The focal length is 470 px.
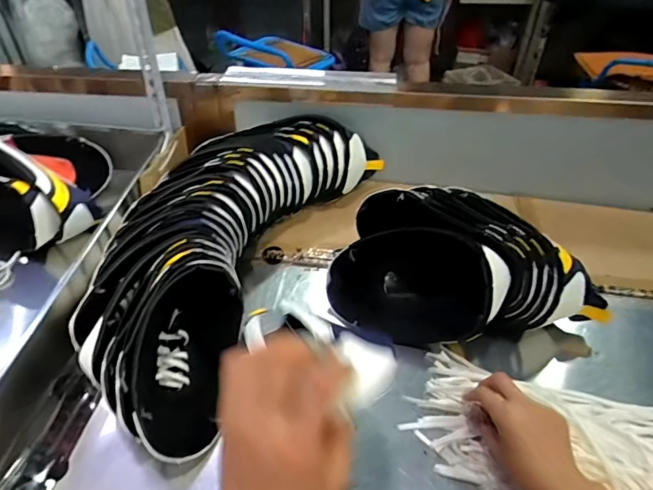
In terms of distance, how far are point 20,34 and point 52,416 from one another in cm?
244.0

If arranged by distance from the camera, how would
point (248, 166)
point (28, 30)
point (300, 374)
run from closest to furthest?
1. point (300, 374)
2. point (248, 166)
3. point (28, 30)

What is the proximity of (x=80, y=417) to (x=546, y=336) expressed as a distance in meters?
0.609

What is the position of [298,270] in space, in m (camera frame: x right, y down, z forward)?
(-0.045, 0.039, 0.728)

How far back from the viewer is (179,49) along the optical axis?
7.223 feet

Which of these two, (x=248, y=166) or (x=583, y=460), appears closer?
(x=583, y=460)

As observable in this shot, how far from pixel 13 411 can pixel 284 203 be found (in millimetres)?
452

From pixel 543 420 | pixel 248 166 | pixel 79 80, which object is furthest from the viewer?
pixel 79 80

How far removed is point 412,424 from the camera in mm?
548

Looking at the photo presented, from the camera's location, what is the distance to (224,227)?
0.646 meters

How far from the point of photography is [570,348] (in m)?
0.656

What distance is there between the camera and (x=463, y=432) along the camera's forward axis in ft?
1.743

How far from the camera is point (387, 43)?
235.6 centimetres

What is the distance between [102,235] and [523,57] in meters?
2.433

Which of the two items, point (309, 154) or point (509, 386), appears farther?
point (309, 154)

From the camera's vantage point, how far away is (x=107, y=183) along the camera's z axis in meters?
0.853

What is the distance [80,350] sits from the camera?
20.03 inches

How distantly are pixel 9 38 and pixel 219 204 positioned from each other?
2.409 meters

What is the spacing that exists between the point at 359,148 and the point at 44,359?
563 millimetres

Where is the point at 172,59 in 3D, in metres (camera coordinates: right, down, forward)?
(-0.617, -0.741, 1.845)

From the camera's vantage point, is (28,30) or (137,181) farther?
(28,30)

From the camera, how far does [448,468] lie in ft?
1.668

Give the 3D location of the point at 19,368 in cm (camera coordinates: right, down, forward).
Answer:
(-36.9, 14.8, 54.1)
